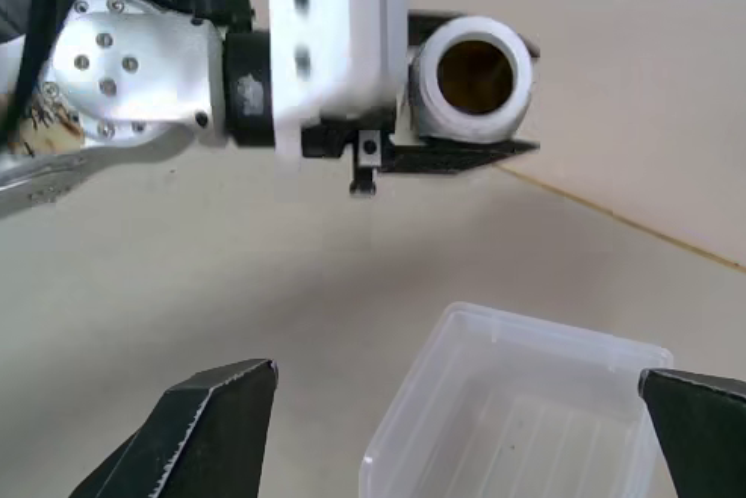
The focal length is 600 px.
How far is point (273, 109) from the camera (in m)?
0.221
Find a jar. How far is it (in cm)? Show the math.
Location: (472, 68)
Edge pixels: (471, 17), (471, 143)
Size in pixels = 143 - 17 = 126 px
Real size: about 4.3 cm
Distance from the camera = focal length * real size / size in pixels = 600 * 4.3 / 126 = 20.5 cm
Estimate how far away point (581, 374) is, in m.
0.288
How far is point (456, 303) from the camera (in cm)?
30.6
